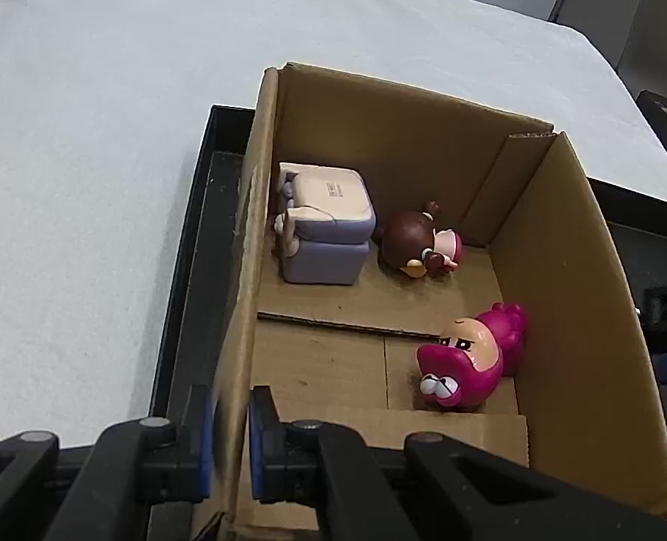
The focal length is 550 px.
Do you see a lavender block toy anywhere?
=> yep
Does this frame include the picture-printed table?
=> nope
Estimate the camera's range to the brown-haired doll. In cm, please. Leave out the unit.
=> 27
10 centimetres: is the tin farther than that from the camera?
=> tin not found
What's the distance to point x=117, y=266 from the camera position? In cm, please. Leave out the unit.
=> 26
